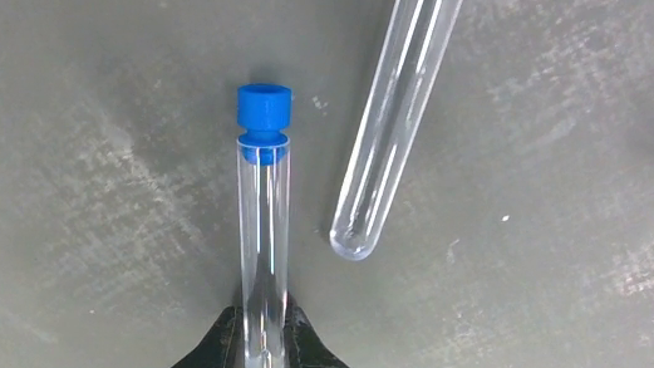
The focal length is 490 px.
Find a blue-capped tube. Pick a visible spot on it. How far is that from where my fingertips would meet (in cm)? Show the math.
Where the fingertips would meet: pixel (264, 320), depth ≈ 14.9 cm
Blue-capped tube: pixel (264, 104), depth ≈ 10.9 cm
Forward = object depth − fingertip depth = 10.9 − 14.9 = -4.0 cm
Right of the fingertips ≈ 0.0 cm
Down from the fingertips ≈ -5.3 cm
Distance = √(forward² + right² + down²) = √((-4.0)² + 0.0² + (-5.3)²) = 6.6 cm
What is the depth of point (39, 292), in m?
0.154
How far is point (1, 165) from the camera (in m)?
0.134
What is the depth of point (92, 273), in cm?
14.9
